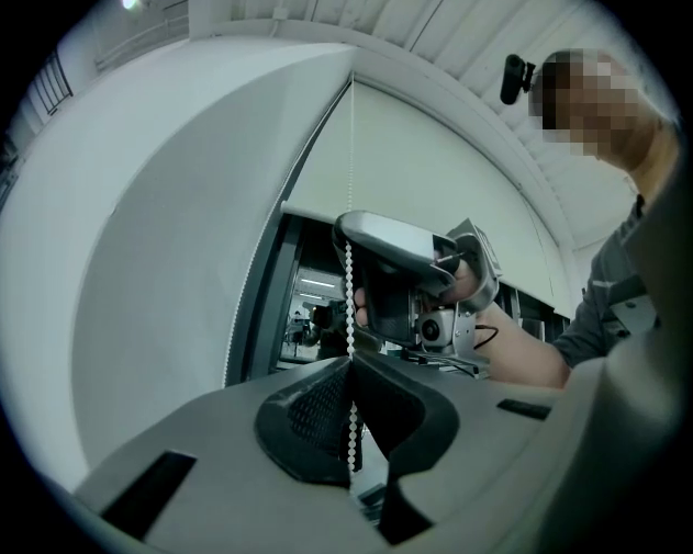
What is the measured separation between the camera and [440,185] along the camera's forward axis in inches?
17.60

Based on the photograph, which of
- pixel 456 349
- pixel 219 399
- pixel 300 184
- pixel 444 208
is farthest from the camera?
pixel 444 208

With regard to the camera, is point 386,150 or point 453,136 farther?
point 453,136

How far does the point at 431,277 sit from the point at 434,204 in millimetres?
372

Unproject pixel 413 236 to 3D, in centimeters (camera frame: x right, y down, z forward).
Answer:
(5.4, -3.3, 12.5)

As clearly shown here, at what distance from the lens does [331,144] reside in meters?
0.358

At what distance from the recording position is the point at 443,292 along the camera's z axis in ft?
0.481

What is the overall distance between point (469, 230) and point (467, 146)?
3.997 ft

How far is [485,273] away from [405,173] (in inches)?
15.94

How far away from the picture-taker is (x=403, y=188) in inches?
14.98

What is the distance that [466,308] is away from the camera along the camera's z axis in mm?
135

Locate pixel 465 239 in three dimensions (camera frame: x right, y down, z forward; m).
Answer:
(0.117, -0.037, 0.140)

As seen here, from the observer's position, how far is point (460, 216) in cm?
42.8

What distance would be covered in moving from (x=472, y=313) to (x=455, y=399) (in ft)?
0.400

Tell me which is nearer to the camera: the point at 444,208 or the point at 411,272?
the point at 411,272

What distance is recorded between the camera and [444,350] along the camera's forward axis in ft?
0.419

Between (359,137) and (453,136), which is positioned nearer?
(359,137)

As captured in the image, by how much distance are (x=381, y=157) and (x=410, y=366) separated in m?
0.502

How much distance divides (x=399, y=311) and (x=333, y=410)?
107mm

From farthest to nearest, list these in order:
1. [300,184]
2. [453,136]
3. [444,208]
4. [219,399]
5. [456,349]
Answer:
1. [453,136]
2. [444,208]
3. [300,184]
4. [456,349]
5. [219,399]

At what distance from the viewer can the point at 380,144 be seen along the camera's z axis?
42.1 cm

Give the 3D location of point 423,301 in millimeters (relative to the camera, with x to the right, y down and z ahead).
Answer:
(78, 25, 158)

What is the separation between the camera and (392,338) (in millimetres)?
154
